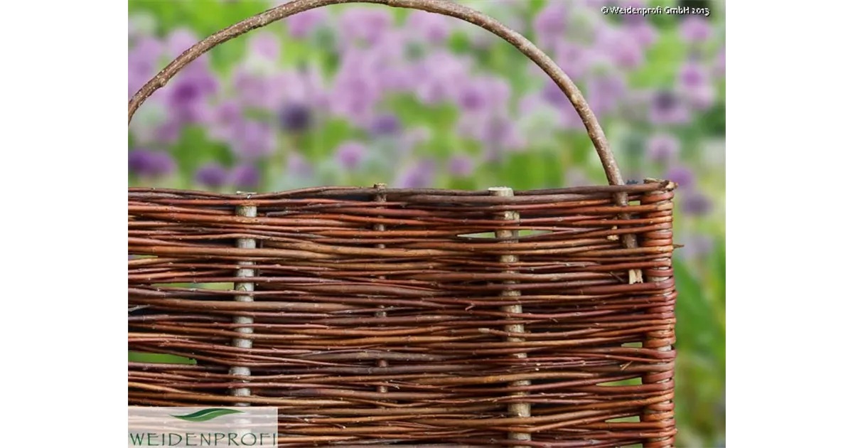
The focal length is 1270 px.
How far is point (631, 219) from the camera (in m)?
1.272
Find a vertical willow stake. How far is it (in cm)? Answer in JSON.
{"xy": [244, 299], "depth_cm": 126.2}
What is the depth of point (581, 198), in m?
1.270
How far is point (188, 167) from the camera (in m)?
1.324
